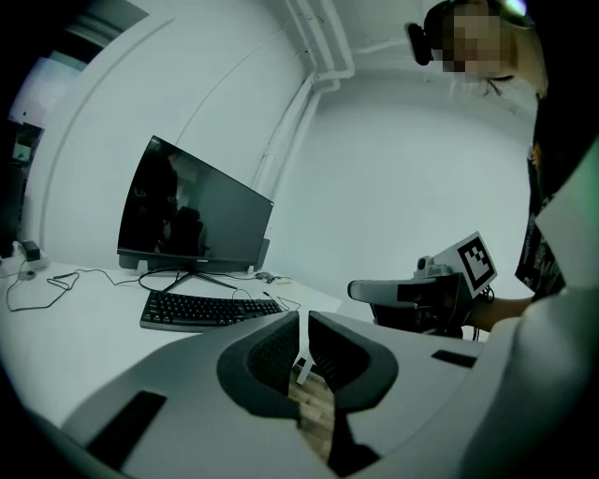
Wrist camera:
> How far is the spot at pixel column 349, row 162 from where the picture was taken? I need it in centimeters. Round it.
104
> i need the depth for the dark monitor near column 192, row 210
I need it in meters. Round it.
0.43
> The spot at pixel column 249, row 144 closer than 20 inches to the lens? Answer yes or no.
No.
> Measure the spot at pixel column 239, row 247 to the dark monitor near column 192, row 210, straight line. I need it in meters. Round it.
0.28
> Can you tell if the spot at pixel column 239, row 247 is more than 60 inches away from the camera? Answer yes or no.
No.
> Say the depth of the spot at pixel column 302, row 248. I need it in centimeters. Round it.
111
